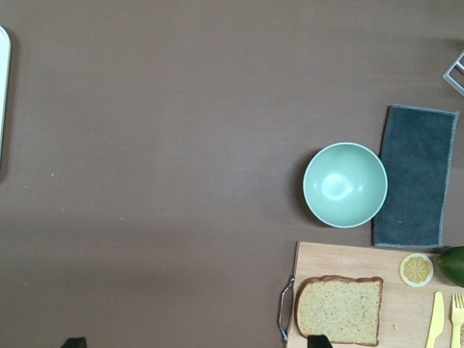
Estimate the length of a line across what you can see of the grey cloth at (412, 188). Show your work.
Physical size ~ 23.6 cm
Edges: (406, 246), (422, 108)
Size in pixels = sqrt((422 - 406)**2 + (246 - 108)**2) = 139 px
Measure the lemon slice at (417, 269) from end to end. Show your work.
Physical size ~ 5.8 cm
Edges: (399, 269), (433, 269)
Size in pixels = 433 - 399 = 34 px
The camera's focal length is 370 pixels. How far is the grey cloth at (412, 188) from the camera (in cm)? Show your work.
Distance from the camera = focal length * physical size / size in pixels = 370 * 23.6 / 139 = 62.8 cm
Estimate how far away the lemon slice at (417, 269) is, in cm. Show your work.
Distance from the camera = focal length * physical size / size in pixels = 370 * 5.8 / 34 = 63.1 cm
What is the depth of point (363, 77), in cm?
62.4
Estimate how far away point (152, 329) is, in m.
0.634
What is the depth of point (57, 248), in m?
0.623
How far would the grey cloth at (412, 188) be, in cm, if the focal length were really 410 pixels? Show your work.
Distance from the camera = focal length * physical size / size in pixels = 410 * 23.6 / 139 = 69.6 cm
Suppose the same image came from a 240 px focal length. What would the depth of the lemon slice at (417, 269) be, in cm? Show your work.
Distance from the camera = focal length * physical size / size in pixels = 240 * 5.8 / 34 = 40.9 cm
